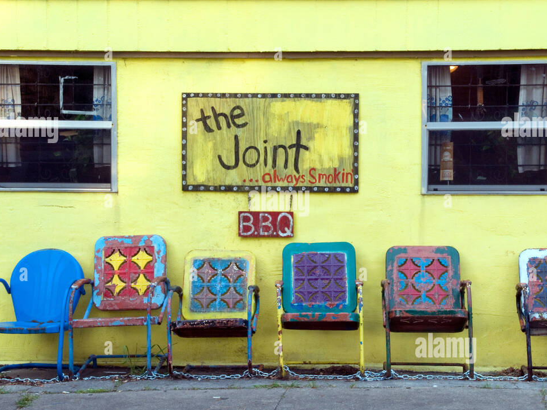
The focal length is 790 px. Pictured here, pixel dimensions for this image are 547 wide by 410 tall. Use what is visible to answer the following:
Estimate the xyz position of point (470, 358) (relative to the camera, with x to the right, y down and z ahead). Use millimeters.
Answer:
(1741, 1351, 6893)

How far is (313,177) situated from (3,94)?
305cm

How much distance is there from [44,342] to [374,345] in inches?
123

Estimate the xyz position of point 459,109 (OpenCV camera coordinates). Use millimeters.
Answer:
(1735, -891, 7357)

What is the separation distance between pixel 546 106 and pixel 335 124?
6.39 ft

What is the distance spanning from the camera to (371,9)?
23.9 feet

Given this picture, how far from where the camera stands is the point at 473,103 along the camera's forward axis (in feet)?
24.1

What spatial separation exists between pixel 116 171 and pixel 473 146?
11.0 ft

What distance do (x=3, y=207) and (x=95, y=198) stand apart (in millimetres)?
884

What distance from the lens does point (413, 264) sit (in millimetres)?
7131

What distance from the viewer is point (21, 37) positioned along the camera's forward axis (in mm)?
7417

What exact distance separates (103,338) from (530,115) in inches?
177

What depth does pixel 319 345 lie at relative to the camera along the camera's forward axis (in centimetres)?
733

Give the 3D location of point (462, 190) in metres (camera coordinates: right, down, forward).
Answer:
(1.76, -0.13, 7.32)

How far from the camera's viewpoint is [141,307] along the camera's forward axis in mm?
7113

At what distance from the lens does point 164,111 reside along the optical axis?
745cm

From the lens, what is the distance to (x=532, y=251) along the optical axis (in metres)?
7.10

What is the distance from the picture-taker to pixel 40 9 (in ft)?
24.4
